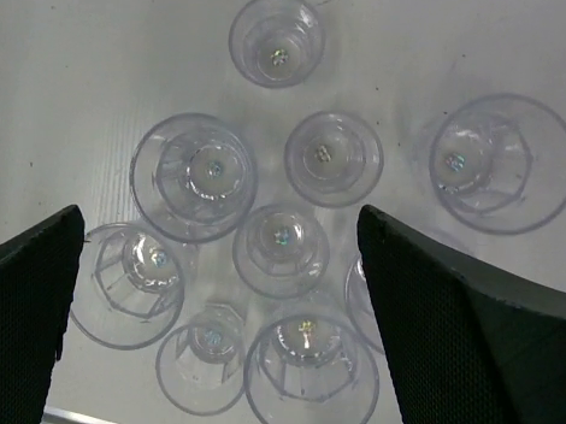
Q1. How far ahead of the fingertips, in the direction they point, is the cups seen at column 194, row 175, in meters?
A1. 0.155 m.

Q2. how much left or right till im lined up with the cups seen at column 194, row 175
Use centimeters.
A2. 2.2 cm to the left.

